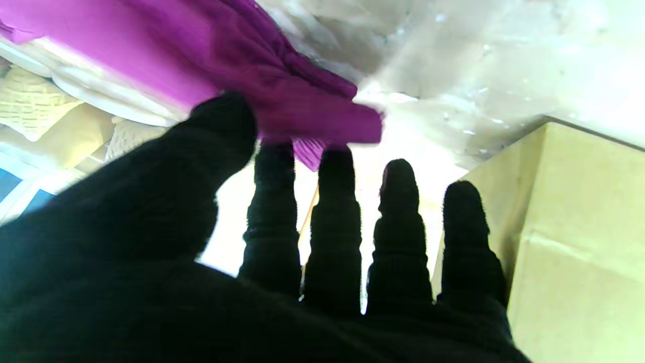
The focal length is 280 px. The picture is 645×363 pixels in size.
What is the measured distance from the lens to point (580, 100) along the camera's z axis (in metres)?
0.111

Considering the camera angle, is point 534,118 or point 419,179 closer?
point 534,118

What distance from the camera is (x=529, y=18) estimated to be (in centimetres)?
8.9

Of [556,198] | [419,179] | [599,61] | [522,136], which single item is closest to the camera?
[599,61]

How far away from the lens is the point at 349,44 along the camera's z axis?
138 mm

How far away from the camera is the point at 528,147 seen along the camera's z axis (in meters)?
0.131

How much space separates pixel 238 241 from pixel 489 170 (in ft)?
1.884

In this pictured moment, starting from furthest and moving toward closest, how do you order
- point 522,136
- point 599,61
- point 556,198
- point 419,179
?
point 419,179 > point 522,136 > point 556,198 > point 599,61

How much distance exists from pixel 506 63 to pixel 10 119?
1.100 m

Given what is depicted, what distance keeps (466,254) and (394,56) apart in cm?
9.5

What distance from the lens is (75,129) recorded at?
744mm

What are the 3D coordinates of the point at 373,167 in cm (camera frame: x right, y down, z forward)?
(5.8, -1.2, 32.5)

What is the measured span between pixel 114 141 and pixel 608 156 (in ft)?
3.142

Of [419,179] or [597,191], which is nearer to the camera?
[597,191]

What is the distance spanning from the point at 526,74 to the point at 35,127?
1059 millimetres

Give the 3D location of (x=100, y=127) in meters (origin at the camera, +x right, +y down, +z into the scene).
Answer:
(-0.629, -0.139, 0.762)

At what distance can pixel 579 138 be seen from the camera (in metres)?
0.119

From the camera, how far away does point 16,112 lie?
0.725 meters

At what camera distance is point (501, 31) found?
9.8cm

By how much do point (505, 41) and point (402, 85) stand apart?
55mm

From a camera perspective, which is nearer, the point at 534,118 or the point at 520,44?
the point at 520,44

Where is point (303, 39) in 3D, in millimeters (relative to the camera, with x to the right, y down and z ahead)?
(-12, -75, 148)

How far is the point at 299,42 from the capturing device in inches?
6.04
